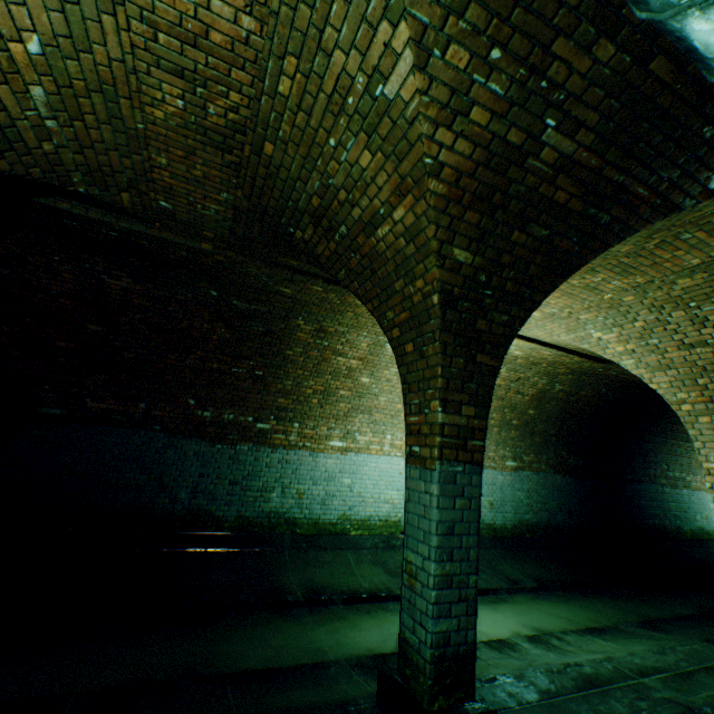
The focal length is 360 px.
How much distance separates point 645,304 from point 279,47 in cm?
536

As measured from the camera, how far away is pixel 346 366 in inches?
297

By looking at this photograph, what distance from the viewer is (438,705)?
246 cm

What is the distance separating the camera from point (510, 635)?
5270 mm

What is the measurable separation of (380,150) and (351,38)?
64 centimetres

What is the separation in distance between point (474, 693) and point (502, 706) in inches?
24.8

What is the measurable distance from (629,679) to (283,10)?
6.25m

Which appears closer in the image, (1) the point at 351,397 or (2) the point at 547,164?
(2) the point at 547,164

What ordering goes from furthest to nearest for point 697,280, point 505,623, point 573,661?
point 505,623 → point 697,280 → point 573,661

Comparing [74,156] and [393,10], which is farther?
[74,156]

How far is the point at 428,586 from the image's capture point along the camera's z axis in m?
2.64

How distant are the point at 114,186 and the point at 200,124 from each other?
4.70ft

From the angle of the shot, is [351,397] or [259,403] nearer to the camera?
[259,403]

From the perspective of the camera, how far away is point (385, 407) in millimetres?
8172

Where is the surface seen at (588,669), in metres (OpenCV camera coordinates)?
(2.34, 3.17, 3.62)

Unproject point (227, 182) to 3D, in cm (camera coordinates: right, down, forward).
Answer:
(-132, -177, 362)

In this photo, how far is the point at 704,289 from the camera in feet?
14.4

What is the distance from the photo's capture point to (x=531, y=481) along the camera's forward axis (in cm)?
974

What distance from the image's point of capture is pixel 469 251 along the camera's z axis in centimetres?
280

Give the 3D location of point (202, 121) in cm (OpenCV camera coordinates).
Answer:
(-128, -195, 295)

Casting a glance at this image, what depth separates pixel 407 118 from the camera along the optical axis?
2.30 meters

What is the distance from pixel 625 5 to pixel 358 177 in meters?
1.78

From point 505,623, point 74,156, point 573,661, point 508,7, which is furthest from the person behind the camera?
point 505,623
